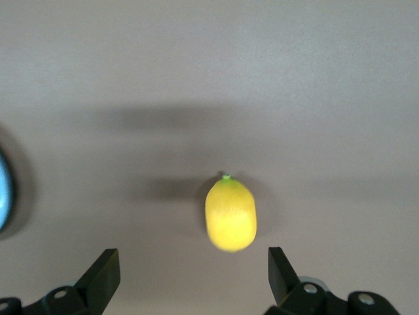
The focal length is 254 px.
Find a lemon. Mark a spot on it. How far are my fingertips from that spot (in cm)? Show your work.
Where the fingertips would meet: at (194, 251), depth ≈ 16.4 cm
Lemon: at (230, 214), depth ≈ 26.9 cm
Ahead = object depth − fingertip depth = 26.9 − 16.4 = 10.5 cm
Right of the fingertips ≈ 3.2 cm
Down from the fingertips ≈ -0.1 cm
Total distance = √(ahead² + right² + down²) = √(10.5² + 3.2² + (-0.1)²) = 11.0 cm
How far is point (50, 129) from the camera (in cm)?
32.0
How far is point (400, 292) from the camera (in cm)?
34.0
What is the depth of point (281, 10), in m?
0.27
